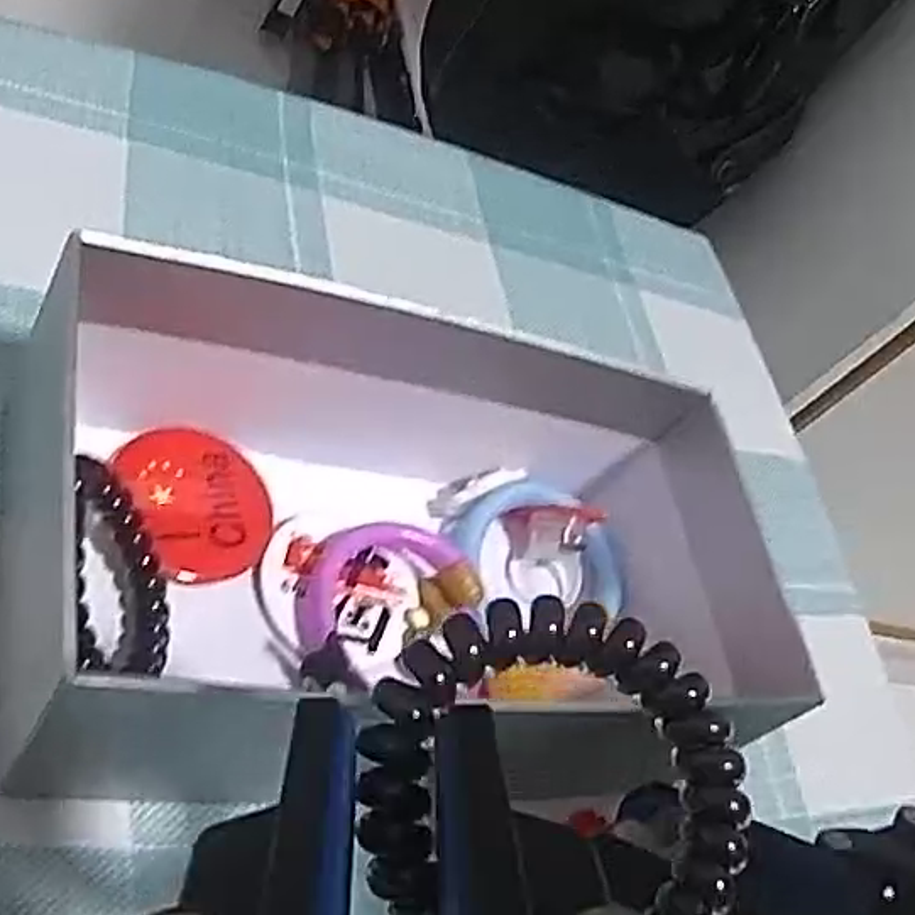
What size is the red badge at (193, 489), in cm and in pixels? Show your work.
Physical size ≈ 4.1 cm
Endpoints: (160, 428), (240, 573)
Size in the image = sqrt((240 - 160)^2 + (573 - 428)^2) = 166 px
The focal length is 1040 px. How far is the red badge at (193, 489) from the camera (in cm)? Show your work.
Distance = focal length * physical size / size in the image = 1040 * 4.1 / 166 = 25.7 cm
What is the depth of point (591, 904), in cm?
8.9
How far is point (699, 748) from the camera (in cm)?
12.6
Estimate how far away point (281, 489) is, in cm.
26.9
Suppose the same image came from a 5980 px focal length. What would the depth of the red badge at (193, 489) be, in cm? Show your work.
Distance = focal length * physical size / size in the image = 5980 * 4.1 / 166 = 147.7 cm
